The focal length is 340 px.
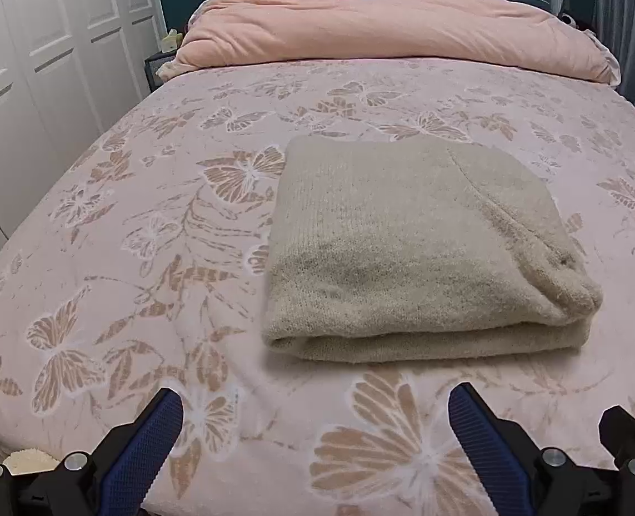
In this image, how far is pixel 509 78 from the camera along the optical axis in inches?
31.84

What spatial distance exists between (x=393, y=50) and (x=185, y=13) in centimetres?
159.2

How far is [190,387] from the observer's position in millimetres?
225

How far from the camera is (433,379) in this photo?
21.8cm

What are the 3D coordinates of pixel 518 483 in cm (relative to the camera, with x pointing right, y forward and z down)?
(4.8, 5.6, 5.1)

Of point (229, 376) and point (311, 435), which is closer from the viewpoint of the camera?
point (311, 435)

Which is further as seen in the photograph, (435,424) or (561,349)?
(561,349)

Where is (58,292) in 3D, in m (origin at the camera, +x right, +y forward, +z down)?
(-0.286, 0.297, 0.030)

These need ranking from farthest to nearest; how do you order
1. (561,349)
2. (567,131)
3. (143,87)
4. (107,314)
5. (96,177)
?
(143,87) → (567,131) → (96,177) → (107,314) → (561,349)

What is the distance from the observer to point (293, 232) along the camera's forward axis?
240 millimetres

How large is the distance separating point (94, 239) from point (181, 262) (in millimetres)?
149

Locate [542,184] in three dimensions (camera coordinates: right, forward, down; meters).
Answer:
(0.209, 0.264, -0.073)

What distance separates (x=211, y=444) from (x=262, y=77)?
0.825 meters

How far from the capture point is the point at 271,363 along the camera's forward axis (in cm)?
23.6

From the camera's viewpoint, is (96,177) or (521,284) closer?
(521,284)

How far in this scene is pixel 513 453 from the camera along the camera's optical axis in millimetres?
65

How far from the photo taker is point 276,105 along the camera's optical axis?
0.611m

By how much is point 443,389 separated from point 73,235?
1.487 ft

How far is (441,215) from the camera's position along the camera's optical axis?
0.797ft

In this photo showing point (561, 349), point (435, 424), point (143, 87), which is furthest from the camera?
point (143, 87)

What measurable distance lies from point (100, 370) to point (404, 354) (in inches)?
9.56

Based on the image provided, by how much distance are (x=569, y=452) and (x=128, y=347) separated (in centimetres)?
36.0

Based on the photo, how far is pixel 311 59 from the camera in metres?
0.904
